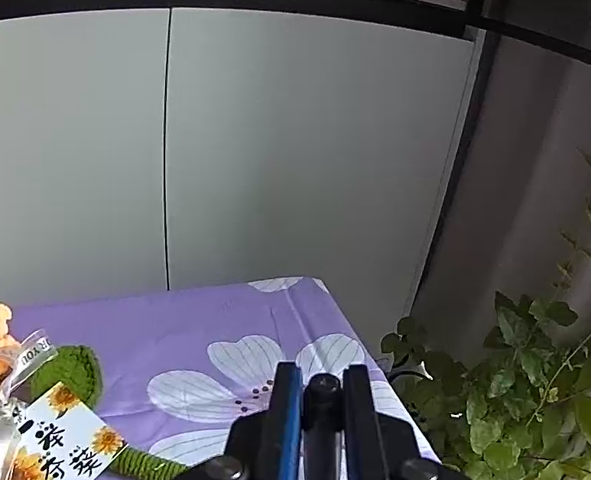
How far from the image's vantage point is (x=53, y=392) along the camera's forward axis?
1.137ft

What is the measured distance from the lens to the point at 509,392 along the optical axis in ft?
1.885

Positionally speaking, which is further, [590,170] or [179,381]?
[590,170]

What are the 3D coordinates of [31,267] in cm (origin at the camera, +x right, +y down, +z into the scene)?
(-42.3, 3.9, 66.6)

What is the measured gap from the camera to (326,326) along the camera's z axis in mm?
519

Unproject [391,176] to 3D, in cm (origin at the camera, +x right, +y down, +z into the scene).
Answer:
(17.4, -11.6, 83.9)

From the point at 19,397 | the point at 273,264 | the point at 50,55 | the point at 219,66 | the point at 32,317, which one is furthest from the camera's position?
the point at 273,264

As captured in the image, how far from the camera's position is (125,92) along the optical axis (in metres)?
0.593

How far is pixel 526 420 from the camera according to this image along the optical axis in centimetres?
57.9

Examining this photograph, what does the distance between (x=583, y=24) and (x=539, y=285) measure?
457 millimetres

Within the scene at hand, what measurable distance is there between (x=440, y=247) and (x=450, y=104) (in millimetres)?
337

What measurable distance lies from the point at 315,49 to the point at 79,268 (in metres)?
0.500

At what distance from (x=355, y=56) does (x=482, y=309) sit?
0.557 m

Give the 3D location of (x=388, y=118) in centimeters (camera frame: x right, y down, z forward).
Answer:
(15.6, -20.8, 76.9)

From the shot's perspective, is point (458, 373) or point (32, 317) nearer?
point (32, 317)

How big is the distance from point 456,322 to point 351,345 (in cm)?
56.9

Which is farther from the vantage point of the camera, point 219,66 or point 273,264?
point 273,264

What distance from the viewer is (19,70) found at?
1.689 feet

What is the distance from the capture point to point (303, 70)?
672 mm

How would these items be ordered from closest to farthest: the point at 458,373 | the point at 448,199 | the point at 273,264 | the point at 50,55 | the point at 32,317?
the point at 32,317, the point at 50,55, the point at 458,373, the point at 273,264, the point at 448,199

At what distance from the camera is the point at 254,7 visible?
0.609 m

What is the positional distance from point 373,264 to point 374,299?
101 mm

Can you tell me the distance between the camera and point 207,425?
38.8 cm
